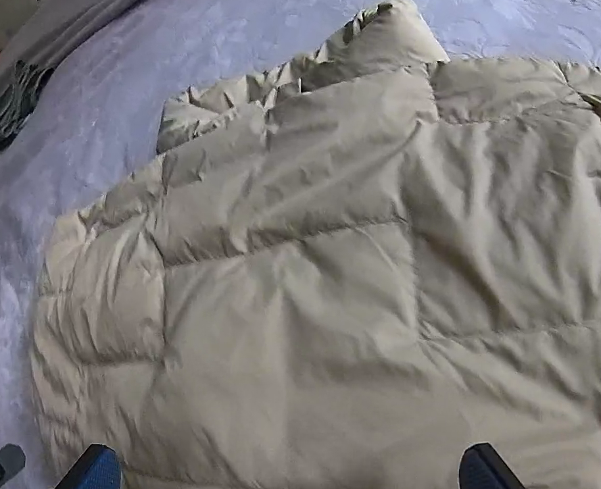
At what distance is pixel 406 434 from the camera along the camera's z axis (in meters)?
0.146

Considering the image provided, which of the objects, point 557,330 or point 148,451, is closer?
point 557,330

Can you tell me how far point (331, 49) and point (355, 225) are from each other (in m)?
0.158

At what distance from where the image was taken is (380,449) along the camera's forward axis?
0.147 metres

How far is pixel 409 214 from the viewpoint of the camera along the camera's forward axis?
0.179 meters

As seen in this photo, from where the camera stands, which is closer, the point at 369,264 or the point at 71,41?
the point at 369,264

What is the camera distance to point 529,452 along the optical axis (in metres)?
0.126

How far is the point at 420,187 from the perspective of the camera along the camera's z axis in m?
0.181

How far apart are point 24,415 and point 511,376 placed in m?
0.456

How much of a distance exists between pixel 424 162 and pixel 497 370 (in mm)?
99

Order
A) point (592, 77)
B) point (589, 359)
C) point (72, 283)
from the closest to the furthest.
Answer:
point (589, 359) < point (592, 77) < point (72, 283)

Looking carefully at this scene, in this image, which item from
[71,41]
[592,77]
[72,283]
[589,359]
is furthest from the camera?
[71,41]

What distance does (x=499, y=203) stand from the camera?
16.7cm

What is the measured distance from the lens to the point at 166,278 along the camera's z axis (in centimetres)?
22.7

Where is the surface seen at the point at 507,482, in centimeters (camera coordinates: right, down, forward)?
(4.9, 5.2, 7.4)

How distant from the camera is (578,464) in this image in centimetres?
11.6

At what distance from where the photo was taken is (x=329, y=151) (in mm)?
203

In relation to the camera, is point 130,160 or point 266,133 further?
point 130,160

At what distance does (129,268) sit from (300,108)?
0.141m

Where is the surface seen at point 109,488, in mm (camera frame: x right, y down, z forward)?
(-52, 63, 87)

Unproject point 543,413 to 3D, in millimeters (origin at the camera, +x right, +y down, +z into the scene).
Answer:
(98, 61, 131)

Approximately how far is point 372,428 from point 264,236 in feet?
0.343

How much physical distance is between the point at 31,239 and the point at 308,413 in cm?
46.9
